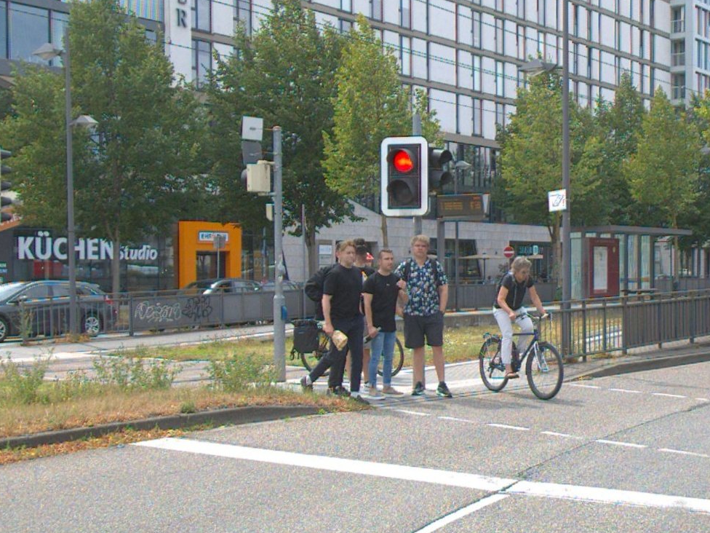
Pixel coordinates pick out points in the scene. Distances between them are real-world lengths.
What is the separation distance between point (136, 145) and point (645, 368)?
25302 millimetres

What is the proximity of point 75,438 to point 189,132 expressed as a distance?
33057 millimetres

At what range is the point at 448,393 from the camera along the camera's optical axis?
1447 cm

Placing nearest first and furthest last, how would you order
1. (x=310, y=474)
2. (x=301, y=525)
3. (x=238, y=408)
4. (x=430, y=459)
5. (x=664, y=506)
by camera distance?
1. (x=301, y=525)
2. (x=664, y=506)
3. (x=310, y=474)
4. (x=430, y=459)
5. (x=238, y=408)

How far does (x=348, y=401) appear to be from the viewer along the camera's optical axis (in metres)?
12.9

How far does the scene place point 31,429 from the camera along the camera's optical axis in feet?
32.3

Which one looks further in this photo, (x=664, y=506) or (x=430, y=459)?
(x=430, y=459)

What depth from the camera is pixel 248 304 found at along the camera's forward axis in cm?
3039

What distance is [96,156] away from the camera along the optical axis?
4151 centimetres

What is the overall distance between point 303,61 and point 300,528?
134ft

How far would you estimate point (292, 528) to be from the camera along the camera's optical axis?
22.5ft

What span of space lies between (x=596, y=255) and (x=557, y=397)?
30563 millimetres

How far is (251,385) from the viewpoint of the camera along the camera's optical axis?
12.8 meters

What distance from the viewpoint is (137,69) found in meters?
39.8

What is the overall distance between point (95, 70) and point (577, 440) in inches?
1247

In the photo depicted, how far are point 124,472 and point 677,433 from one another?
212 inches

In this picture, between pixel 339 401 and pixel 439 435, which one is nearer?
pixel 439 435

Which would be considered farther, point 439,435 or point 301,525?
point 439,435

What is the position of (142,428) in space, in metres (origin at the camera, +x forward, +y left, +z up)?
(10.47, 1.85, -1.35)

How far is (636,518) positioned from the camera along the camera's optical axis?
7.21 metres

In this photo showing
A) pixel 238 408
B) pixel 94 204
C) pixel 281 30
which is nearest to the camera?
pixel 238 408

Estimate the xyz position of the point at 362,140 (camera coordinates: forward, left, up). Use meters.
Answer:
(32.91, -0.22, 3.35)

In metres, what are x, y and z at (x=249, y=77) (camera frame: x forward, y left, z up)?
(46.19, 4.05, 6.95)
